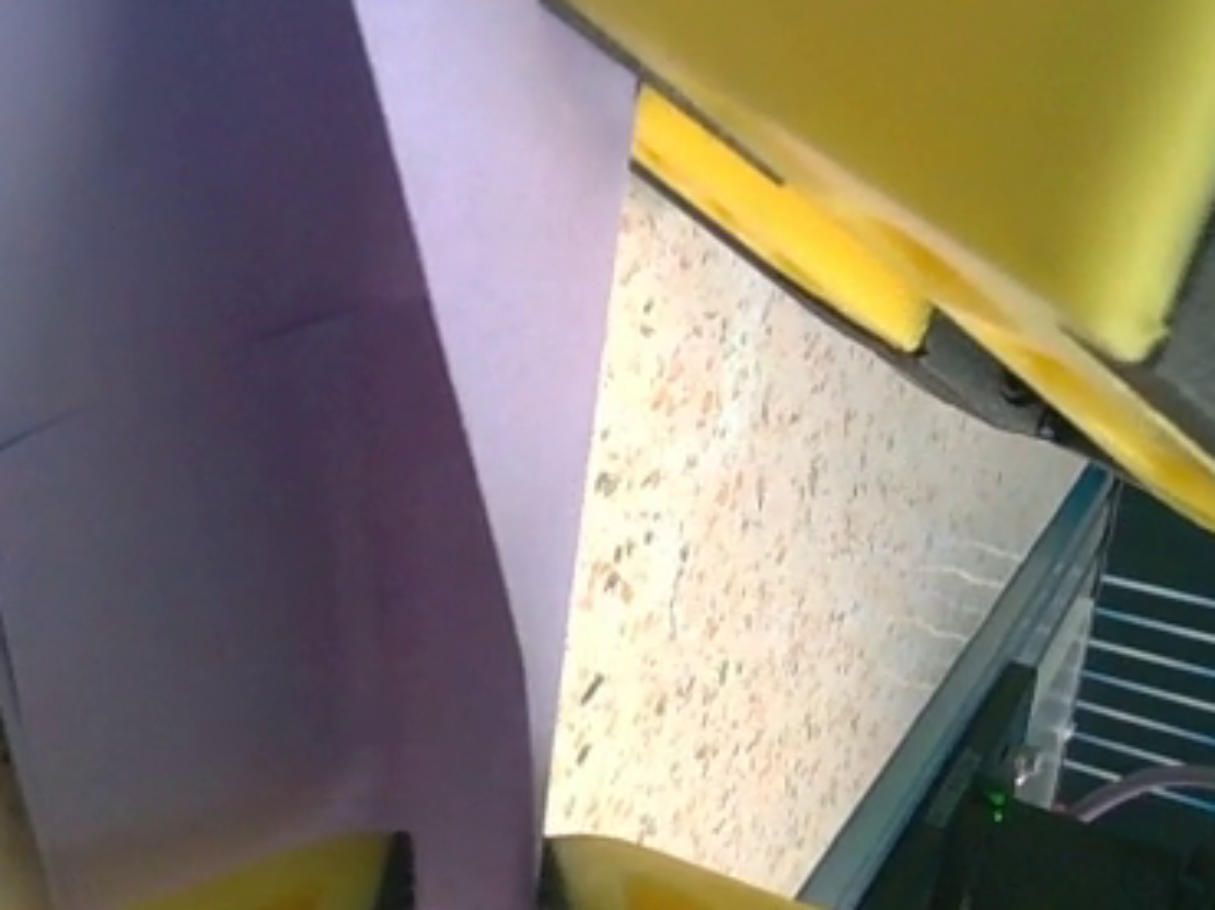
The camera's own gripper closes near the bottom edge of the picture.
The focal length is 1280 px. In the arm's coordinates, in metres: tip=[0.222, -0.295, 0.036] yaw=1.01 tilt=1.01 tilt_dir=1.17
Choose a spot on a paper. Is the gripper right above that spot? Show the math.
Paper: pixel (300, 661)
Spot straight below the gripper: (473, 898)
Offset right in the picture ~ -0.002 m
Offset up in the picture ~ 0.016 m
Picture right, in the arm's axes = (cos(yaw), sin(yaw)) = (cos(1.01), sin(1.01)) = (0.532, 0.847)
Picture up, in the arm's axes = (-sin(yaw), cos(yaw)) = (-0.847, 0.532)
Move = offset right * picture right + offset up * picture up = -0.002 * (0.532, 0.847) + 0.016 * (-0.847, 0.532) = (-0.015, 0.007) m
Target = tip + move = (0.222, -0.295) + (-0.015, 0.007) = (0.207, -0.288) m
Length of the move = sqrt((-0.015)**2 + 0.007**2) = 0.017 m
Lined up (within 0.02 m)? 0.017 < 0.02, so yes
